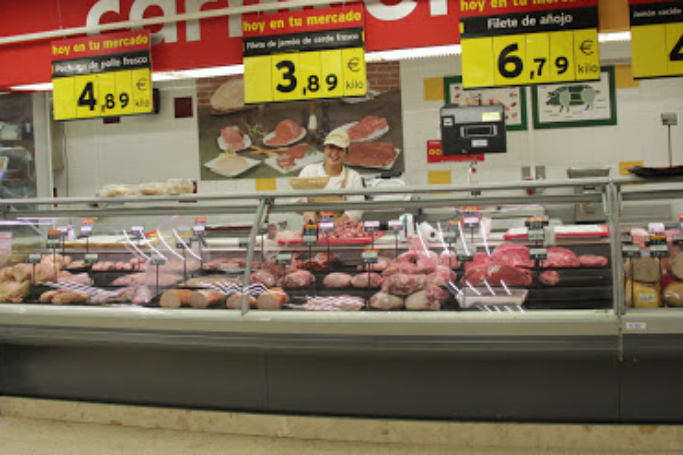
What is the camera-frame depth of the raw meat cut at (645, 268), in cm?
360.2
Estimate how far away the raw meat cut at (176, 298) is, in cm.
410.5
